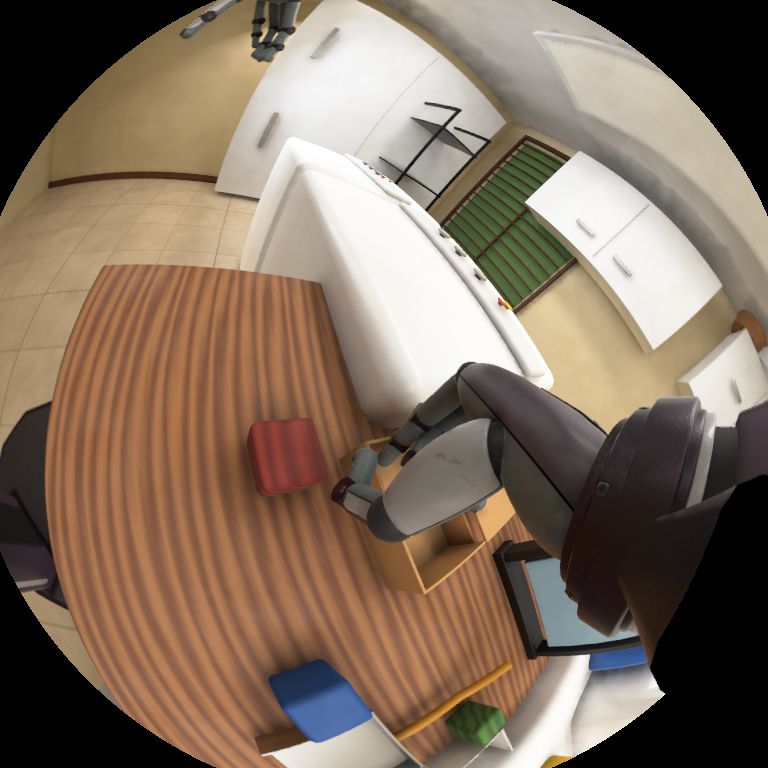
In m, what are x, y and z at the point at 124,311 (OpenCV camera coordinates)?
(-0.260, -0.073, 0.149)

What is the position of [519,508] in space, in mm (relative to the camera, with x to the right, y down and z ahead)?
(38, 35, 58)

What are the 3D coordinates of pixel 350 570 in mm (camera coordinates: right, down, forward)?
(-28, 154, 168)

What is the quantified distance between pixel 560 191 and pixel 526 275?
97.3 cm

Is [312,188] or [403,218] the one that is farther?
[403,218]

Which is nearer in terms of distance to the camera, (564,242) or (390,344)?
(390,344)

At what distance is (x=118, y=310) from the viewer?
0.473 feet

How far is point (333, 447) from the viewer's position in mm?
224

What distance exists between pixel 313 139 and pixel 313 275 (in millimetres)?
2324

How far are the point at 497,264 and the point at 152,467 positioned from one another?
3.008 metres

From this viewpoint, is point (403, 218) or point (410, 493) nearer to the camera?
point (410, 493)

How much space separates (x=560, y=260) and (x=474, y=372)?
2.689 meters

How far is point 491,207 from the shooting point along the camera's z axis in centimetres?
231.8

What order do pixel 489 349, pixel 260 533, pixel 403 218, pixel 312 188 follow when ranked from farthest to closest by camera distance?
pixel 403 218 → pixel 312 188 → pixel 489 349 → pixel 260 533

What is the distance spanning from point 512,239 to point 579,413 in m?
2.974

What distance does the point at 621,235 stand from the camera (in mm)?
1074

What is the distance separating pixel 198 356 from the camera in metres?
0.187

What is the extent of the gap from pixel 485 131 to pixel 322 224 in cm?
307.1

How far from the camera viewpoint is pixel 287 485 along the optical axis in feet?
0.485

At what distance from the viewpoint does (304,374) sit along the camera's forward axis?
0.814 ft

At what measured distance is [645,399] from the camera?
4.301 feet

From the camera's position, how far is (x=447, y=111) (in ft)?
4.529

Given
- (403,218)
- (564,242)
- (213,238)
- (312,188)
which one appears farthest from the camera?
(564,242)
